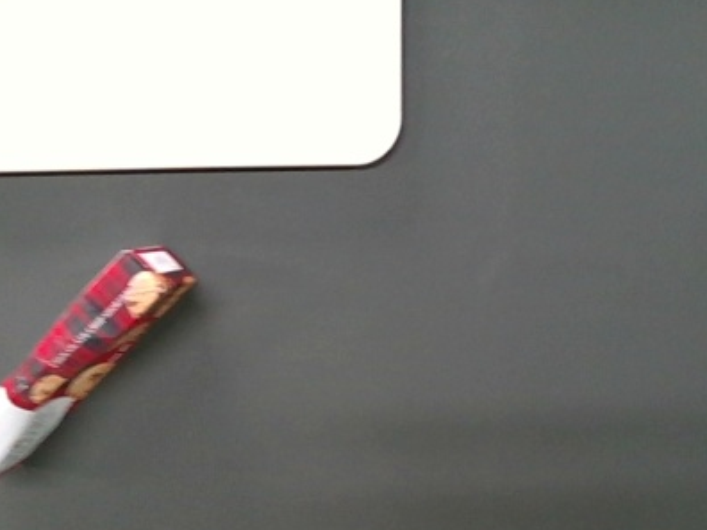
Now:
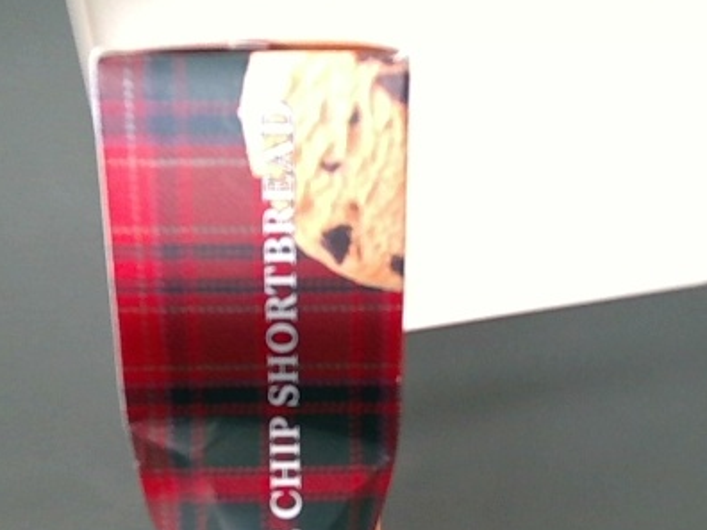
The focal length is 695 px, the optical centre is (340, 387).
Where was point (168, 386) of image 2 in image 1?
moved
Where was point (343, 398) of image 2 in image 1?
moved
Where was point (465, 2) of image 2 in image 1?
out of view
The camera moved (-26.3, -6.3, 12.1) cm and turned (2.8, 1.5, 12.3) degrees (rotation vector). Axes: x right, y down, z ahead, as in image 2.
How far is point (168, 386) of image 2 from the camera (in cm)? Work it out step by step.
Same point in image 1: it moved, so can't triangulate
Depth by eye ≈ 9.0 cm
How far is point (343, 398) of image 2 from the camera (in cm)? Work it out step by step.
Same point in image 1: it moved, so can't triangulate
Depth by eye ≈ 9.2 cm
